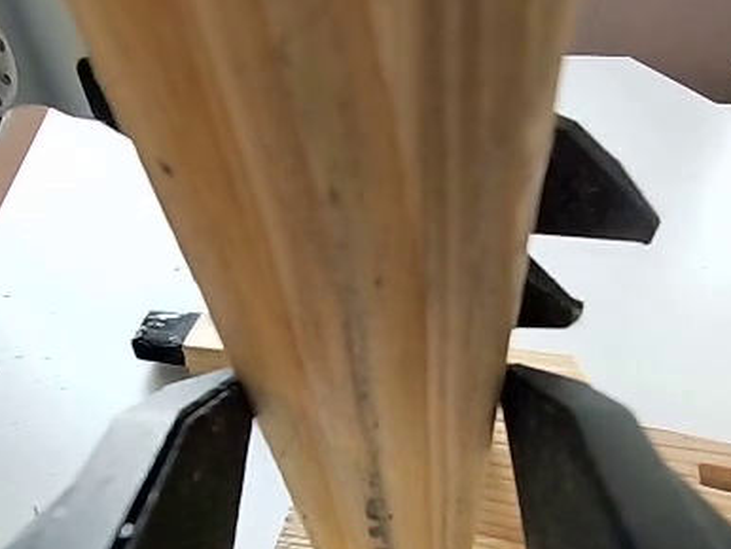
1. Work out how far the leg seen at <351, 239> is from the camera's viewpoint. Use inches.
2.6
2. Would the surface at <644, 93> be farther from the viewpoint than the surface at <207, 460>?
yes
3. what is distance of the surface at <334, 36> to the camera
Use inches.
2.0
